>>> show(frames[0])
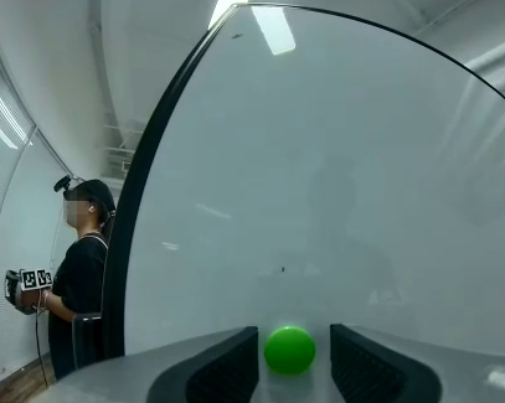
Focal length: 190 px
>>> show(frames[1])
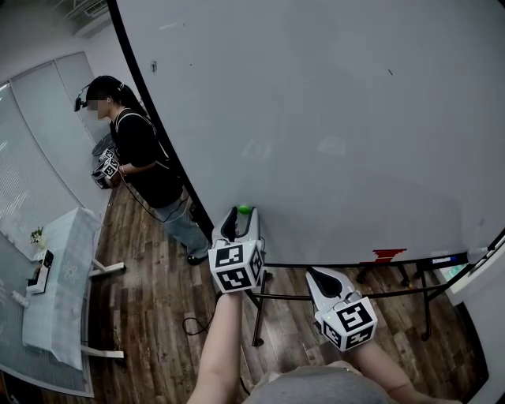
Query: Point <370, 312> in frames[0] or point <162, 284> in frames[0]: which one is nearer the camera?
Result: Point <370, 312> in frames[0].
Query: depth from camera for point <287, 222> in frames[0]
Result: 120 mm.
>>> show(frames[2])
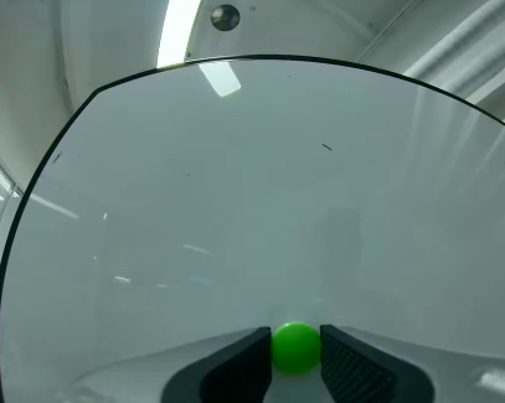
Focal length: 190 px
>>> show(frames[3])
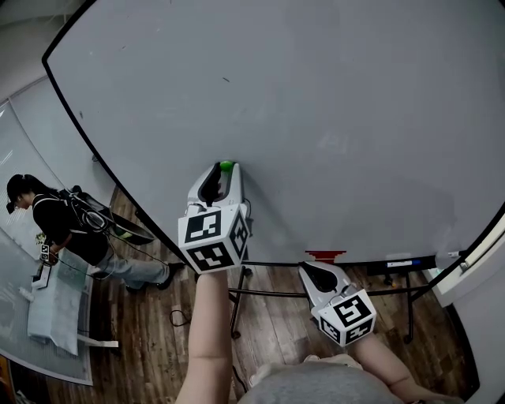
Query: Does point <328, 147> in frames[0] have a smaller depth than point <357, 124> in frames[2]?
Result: Yes.
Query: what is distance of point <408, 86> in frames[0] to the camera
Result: 144 mm.
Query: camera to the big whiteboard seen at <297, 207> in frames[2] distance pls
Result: 142 mm.
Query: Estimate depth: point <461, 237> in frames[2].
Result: 110 mm.
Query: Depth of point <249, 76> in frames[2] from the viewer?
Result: 274 mm.
